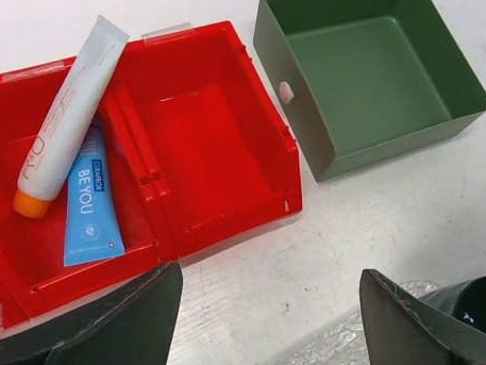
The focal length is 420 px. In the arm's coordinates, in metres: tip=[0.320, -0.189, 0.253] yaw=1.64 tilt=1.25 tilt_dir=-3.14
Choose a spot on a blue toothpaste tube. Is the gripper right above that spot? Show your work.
Blue toothpaste tube: pixel (91, 231)
Spot straight below the gripper: (222, 339)
Gap right in the image ≈ -0.111 m
Gap up in the image ≈ 0.075 m
Image right, in the arm's axes = (cos(yaw), sin(yaw)) = (cos(1.64), sin(1.64)) = (-0.069, 0.998)
Image up, in the arm's axes = (-sin(yaw), cos(yaw)) = (-0.998, -0.069)
Move = gap right × image right + gap up × image up = -0.111 × (-0.069, 0.998) + 0.075 × (-0.998, -0.069) = (-0.067, -0.116) m
Target = tip + move = (0.320, -0.189) + (-0.067, -0.116) = (0.253, -0.305) m
Length of the move = √((-0.067)² + (-0.116)²) = 0.134 m
Lined up (within 0.02 m)? 0.134 ≥ 0.02, so no
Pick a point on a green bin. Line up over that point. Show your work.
Green bin: pixel (373, 79)
Spot straight below the gripper: (222, 339)
Gap right in the image ≈ 0.154 m
Gap up in the image ≈ 0.297 m
Image right, in the arm's axes = (cos(yaw), sin(yaw)) = (cos(1.64), sin(1.64)) = (-0.069, 0.998)
Image up, in the arm's axes = (-sin(yaw), cos(yaw)) = (-0.998, -0.069)
Move = gap right × image right + gap up × image up = 0.154 × (-0.069, 0.998) + 0.297 × (-0.998, -0.069) = (-0.307, 0.133) m
Target = tip + move = (0.320, -0.189) + (-0.307, 0.133) = (0.013, -0.056) m
Length of the move = √((-0.307)² + 0.133²) = 0.335 m
Lined up to begin with (within 0.02 m)? 0.335 ≥ 0.02, so no
